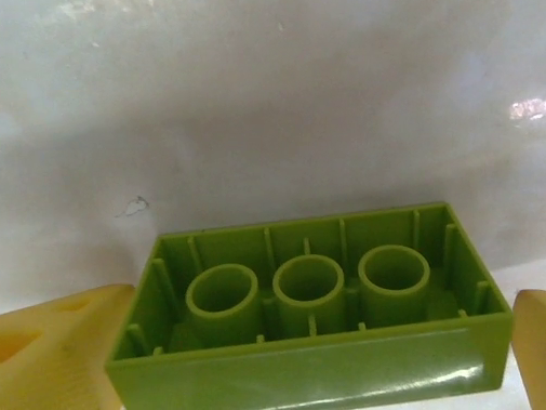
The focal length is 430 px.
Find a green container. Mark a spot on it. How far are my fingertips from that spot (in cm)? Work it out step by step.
Where the fingertips would meet: pixel (326, 309), depth ≈ 9.4 cm
Green container: pixel (371, 307), depth ≈ 7.8 cm
Forward = object depth - fingertip depth = 7.8 - 9.4 = -1.6 cm
Right of the fingertips ≈ 0.8 cm
Down from the fingertips ≈ -0.6 cm
Straight-line distance = sqrt(forward^2 + right^2 + down^2) = sqrt((-1.6)^2 + 0.8^2 + (-0.6)^2) = 1.9 cm
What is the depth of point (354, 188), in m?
0.090
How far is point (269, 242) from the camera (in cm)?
8.8
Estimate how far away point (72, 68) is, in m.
0.074
